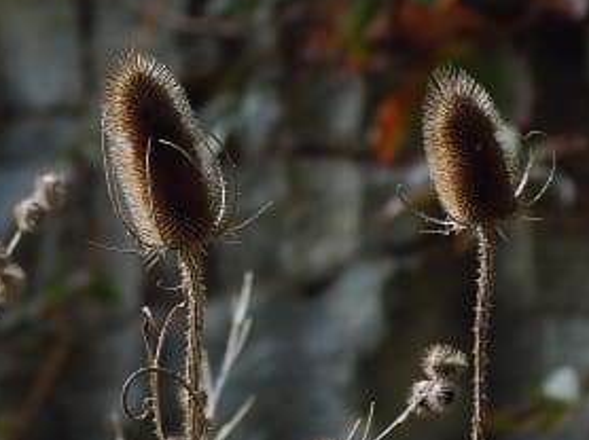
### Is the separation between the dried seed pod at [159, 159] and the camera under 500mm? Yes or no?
no

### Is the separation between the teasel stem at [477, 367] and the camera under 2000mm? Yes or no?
yes

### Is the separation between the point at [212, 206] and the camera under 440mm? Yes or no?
no

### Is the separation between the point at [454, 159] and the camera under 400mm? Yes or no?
no

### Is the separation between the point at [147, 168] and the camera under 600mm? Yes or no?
no

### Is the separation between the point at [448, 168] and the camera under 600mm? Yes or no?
no

